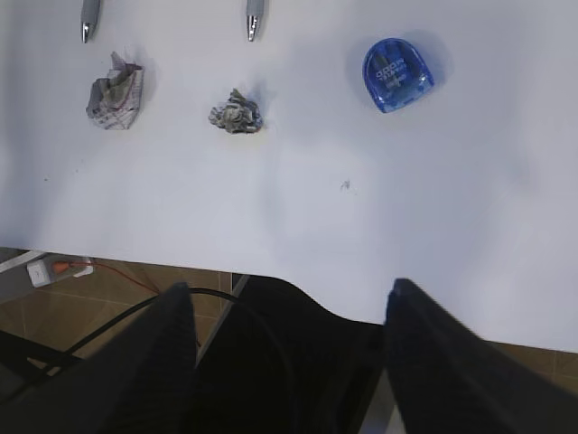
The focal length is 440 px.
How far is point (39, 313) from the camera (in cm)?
176.6
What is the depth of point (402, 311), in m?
0.103
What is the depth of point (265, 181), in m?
0.328
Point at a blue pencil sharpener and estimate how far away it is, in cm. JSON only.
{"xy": [398, 77], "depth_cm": 26.6}
